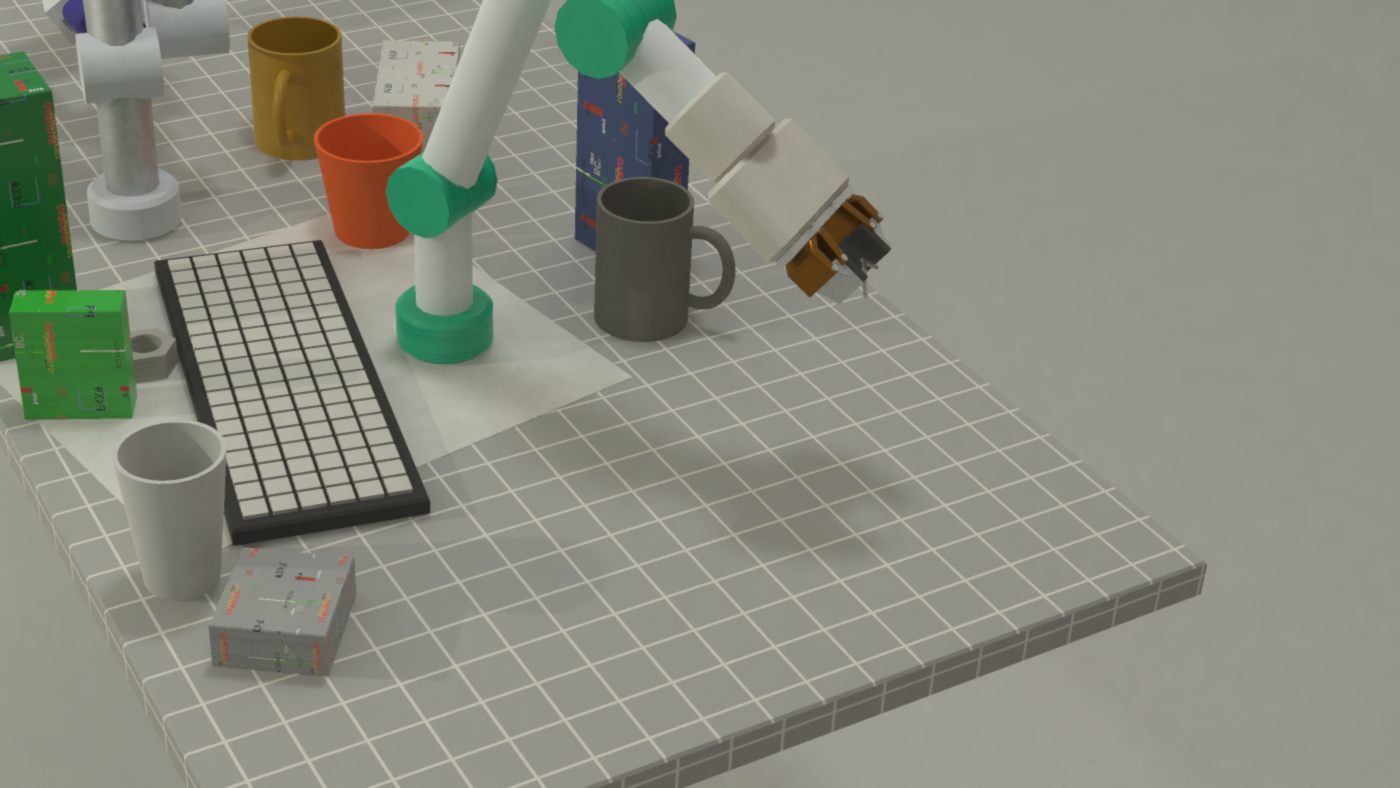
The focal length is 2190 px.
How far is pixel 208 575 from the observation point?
4.480 ft

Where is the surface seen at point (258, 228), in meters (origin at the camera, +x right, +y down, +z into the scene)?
(-0.354, -0.133, 1.759)

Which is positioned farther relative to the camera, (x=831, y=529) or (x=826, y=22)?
(x=826, y=22)

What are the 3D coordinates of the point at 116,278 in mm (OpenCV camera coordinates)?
(-448, -89, 1684)

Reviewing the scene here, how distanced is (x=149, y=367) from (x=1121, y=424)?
158.5 centimetres

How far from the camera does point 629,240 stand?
159.8cm

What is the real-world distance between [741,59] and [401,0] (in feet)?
5.304

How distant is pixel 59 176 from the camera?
1527 mm

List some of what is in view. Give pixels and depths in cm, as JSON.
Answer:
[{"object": "cup", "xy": [364, 174], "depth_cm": 168.9}, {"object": "mug", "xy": [650, 259], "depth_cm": 160.5}]

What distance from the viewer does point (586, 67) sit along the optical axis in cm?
138.4

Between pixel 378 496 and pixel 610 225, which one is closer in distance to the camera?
pixel 378 496

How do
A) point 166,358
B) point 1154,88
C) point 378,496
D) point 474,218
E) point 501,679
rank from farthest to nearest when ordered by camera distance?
point 1154,88 → point 474,218 → point 166,358 → point 378,496 → point 501,679

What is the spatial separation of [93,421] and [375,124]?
367 mm

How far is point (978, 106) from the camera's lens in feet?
11.821

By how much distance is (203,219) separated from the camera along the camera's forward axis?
1766mm

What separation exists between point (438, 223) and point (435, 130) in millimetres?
66

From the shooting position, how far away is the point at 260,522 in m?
1.413

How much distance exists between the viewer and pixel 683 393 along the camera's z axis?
1.589m
